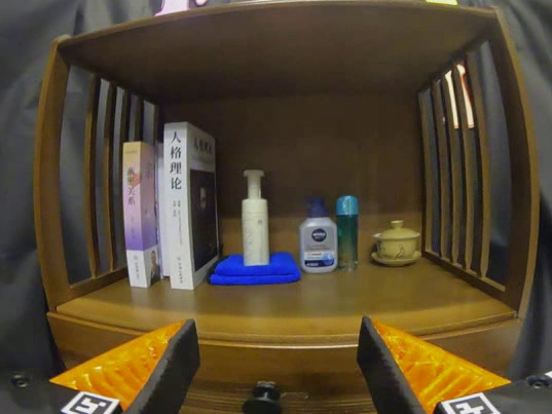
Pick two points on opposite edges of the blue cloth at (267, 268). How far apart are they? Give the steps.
Physical span ≈ 12.5 cm
Endpoints: (212, 271), (298, 267)
Span in the image = √((298 - 212)² + (271 - 267)²) = 86 px
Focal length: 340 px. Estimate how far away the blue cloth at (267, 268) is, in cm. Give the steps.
Depth = focal length × physical span / span in the image = 340 × 12.5 / 86 = 49.4 cm
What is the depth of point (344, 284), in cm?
46.4
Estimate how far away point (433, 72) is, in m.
0.49
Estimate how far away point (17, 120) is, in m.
0.71
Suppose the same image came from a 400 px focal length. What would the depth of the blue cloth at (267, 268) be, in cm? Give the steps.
Depth = focal length × physical span / span in the image = 400 × 12.5 / 86 = 58.1 cm
